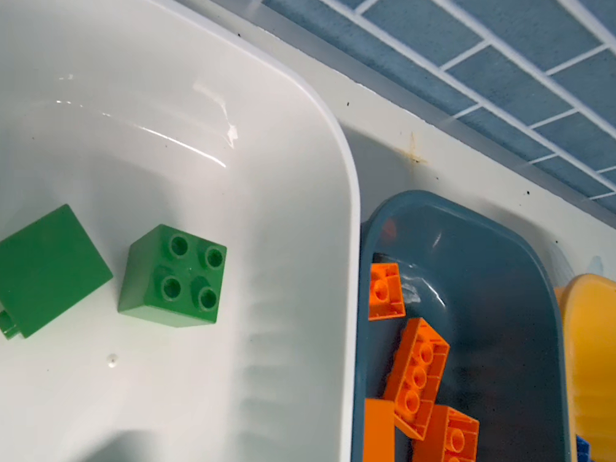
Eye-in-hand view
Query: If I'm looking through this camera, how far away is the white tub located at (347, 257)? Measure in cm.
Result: 18.6 cm
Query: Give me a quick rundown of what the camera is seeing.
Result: The view looks down into a white tub holding two green toy blocks, next to a dark blue-grey tub with several orange blocks. Part of a yellow container shows at the right edge, with a bit of something blue by it. A blue-grey surface with a white brick-like line pattern runs across the top right corner.
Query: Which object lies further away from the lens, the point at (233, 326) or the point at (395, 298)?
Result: the point at (395, 298)
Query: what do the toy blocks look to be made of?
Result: Shiny plastic
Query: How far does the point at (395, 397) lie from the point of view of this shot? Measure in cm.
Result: 25.9 cm
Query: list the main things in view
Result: White tub, green blocks, dark blue-grey tub, orange blocks, yellow container, brick-patterned surface
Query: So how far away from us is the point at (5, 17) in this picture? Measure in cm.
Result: 11.9 cm
